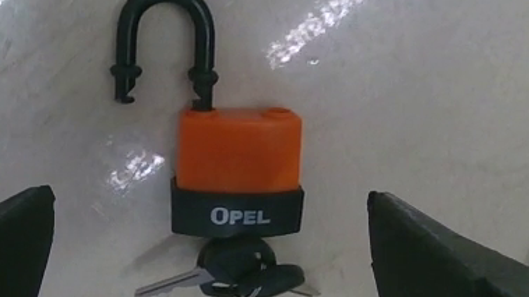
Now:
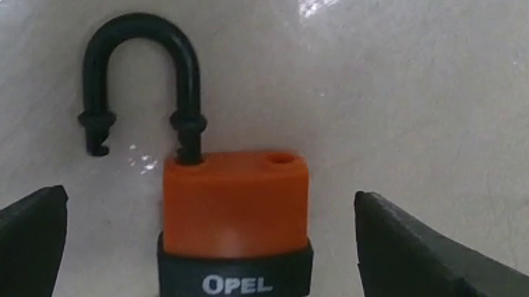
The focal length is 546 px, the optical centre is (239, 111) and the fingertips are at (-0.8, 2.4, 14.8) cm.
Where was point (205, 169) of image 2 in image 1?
[216, 115]
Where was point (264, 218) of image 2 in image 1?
[264, 158]
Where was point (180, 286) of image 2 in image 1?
[191, 217]
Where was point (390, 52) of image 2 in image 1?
[368, 28]
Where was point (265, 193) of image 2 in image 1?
[266, 136]
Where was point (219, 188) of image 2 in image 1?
[228, 131]
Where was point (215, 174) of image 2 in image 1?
[224, 120]
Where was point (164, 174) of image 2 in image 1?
[178, 124]
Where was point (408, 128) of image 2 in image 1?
[382, 95]
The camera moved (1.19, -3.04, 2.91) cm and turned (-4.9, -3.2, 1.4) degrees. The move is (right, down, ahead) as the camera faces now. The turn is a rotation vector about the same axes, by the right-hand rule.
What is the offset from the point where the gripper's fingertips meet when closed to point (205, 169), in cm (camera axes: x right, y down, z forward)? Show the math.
In image 1: (216, 115)
Lens distortion: small
Corrected for the turn = (216, 115) rotated by (4.9, 3.2, -1.4) degrees = (246, 68)
Shift in y = 68 - 169 = -101 px
Pixels from centre = 68 - 111 = -43 px
Depth = (focal length * move down - pixels from centre * move ahead) / shift = (546 * (-3.04) - (-43) * 2.91) / (-101) = (-1659.84 - (-125.13)) / (-101) = -1534.71 / (-101) = 15.2 cm
Right of the camera = (x - centre x) * depth / focal length = (205 - 239) * 15.2 / 546 = -0.9 cm
Down from the camera = (y - centre y) * depth / focal length = (169 - 111) * 15.2 / 546 = 1.6 cm
From the fingertips = (right, down, depth) - fingertips = (-0.9, 1.6, 15.2) - (-0.8, 2.4, 14.8) = (-0.1, -0.8, 0.4) cm
Would the fingertips close on that exact spot? maybe
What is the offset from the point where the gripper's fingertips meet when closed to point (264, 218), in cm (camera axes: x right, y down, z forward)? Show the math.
In image 1: (264, 158)
Lens distortion: small
Corrected for the turn = (264, 158) rotated by (4.9, 3.2, -1.4) degrees = (295, 110)
Shift in y = 110 - 218 = -108 px
Pixels from centre = 110 - 111 = -1 px
Depth = (focal length * move down - pixels from centre * move ahead) / shift = (546 * (-3.04) - (-1) * 2.91) / (-108) = (-1659.84 - (-2.91)) / (-108) = -1656.93 / (-108) = 15.3 cm
Right of the camera = (x - centre x) * depth / focal length = (264 - 239) * 15.3 / 546 = 0.7 cm
Down from the camera = (y - centre y) * depth / focal length = (218 - 111) * 15.3 / 546 = 3.0 cm
From the fingertips = (right, down, depth) - fingertips = (0.7, 3.0, 15.3) - (-0.8, 2.4, 14.8) = (1.5, 0.6, 0.5) cm
Would the fingertips close on that exact spot? yes
